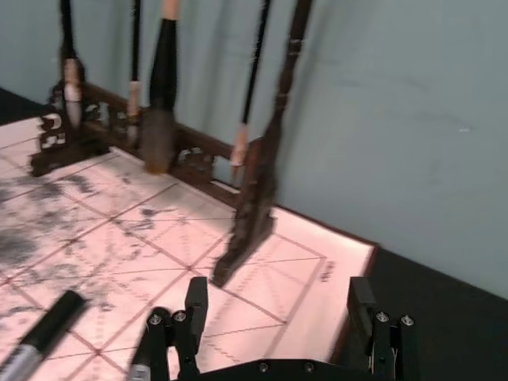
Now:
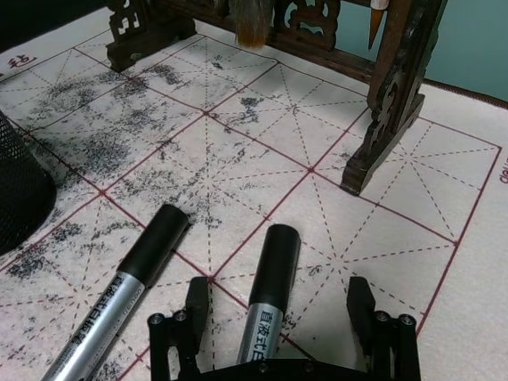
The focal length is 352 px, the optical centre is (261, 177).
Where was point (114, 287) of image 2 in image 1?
[14, 358]
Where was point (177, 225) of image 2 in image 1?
[76, 307]
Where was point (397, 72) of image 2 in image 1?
[246, 204]
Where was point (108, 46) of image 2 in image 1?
[31, 156]
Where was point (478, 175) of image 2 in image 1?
[306, 276]
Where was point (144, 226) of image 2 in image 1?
[44, 309]
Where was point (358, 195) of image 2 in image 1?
[221, 288]
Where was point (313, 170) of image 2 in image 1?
[191, 268]
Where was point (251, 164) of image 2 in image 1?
[143, 261]
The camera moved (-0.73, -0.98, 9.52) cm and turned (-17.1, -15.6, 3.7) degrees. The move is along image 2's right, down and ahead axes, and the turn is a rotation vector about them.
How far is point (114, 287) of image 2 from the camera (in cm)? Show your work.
Match in image 1: (14, 358)
Lens distortion: small
Corrected for the turn = (14, 358) rotated by (17.1, 15.6, -3.7) degrees = (158, 235)
Parallax in y = 235 − 287 = -52 px
Pixels from centre = 235 − 177 = 58 px
Depth = (focal length × move down − pixels from centre × move ahead) ÷ parallax = (352 × (-0.98) − 58 × 9.52) ÷ (-52) = (-344.96 − 552.16) ÷ (-52) = -897.12 ÷ (-52) = 17.3 cm
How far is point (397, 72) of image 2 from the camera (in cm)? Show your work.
Match in image 1: (246, 204)
Lens distortion: small
Corrected for the turn = (246, 204) rotated by (17.1, 15.6, -3.7) degrees = (343, 94)
Parallax in x = 343 − 397 = -54 px
Pixels from centre = 343 − 261 = 82 px
Depth = (focal length × move right − pixels from centre × move ahead) ÷ parallax = (352 × (-0.73) − 82 × 9.52) ÷ (-54) = (-256.96 − 780.64) ÷ (-54) = -1037.6 ÷ (-54) = 19.2 cm
